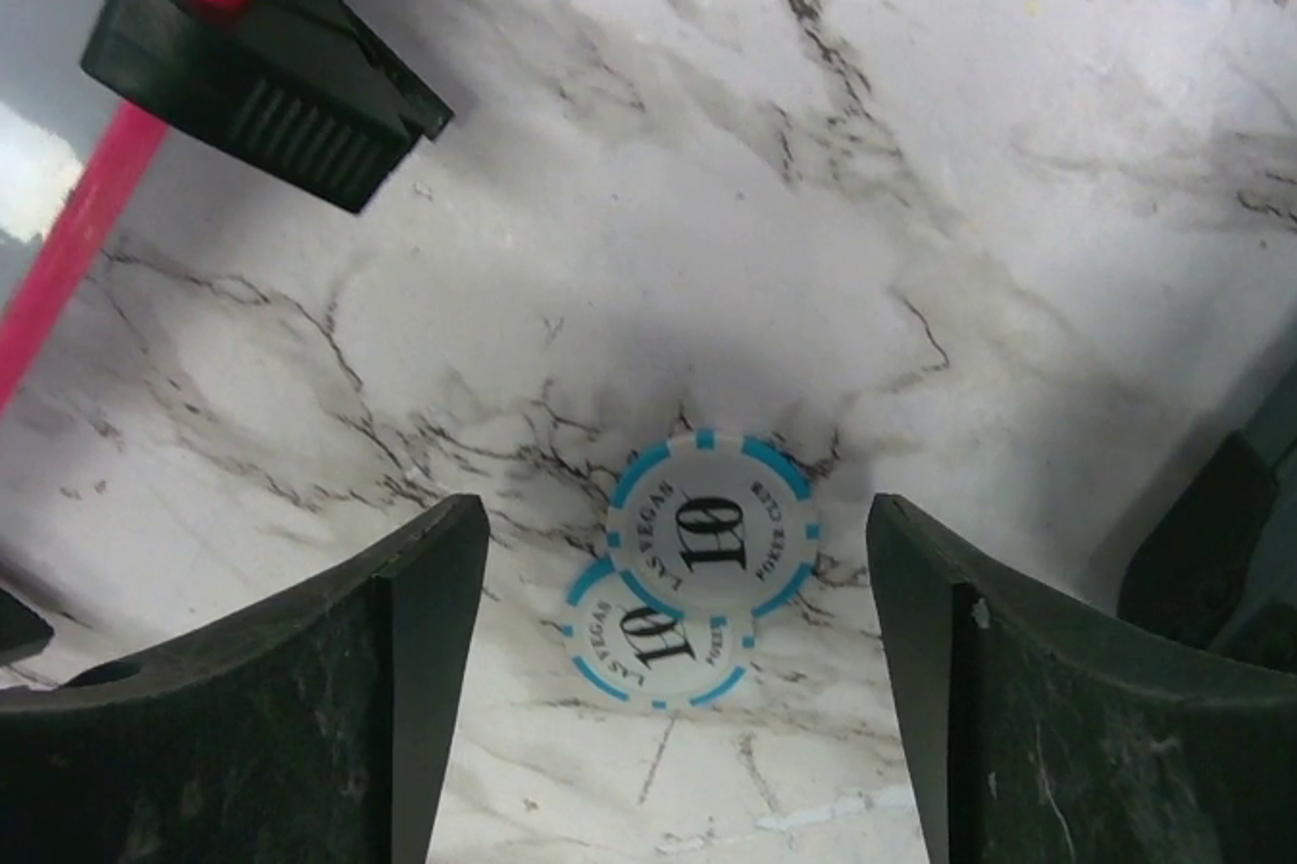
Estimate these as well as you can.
Can you estimate how wide the poker chip at (712,512) actually is? Roughly is fine. Write numbers in words.
forty-one millimetres
